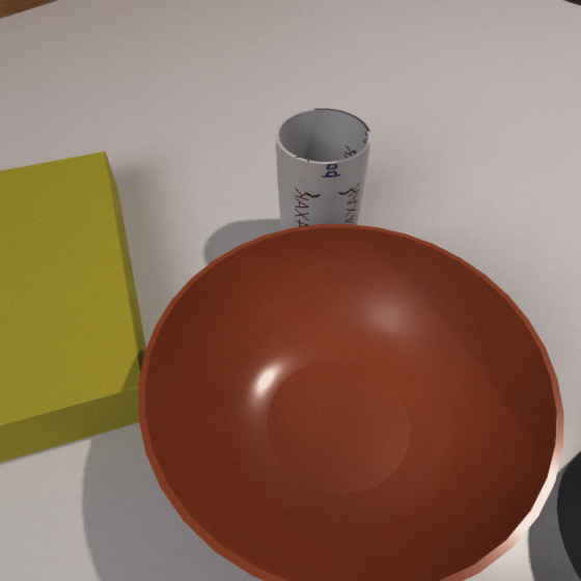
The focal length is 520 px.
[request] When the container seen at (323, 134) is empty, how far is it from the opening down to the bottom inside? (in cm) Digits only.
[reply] 8.5
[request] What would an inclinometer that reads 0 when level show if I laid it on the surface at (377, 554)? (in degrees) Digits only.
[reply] 46
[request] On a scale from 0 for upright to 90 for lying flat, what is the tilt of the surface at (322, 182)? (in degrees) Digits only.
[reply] 0
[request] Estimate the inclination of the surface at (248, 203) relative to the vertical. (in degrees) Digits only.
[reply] 90
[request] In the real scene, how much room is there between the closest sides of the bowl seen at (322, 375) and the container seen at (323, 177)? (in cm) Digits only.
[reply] 1.8
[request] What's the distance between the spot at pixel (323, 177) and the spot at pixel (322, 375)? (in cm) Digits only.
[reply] 11.4
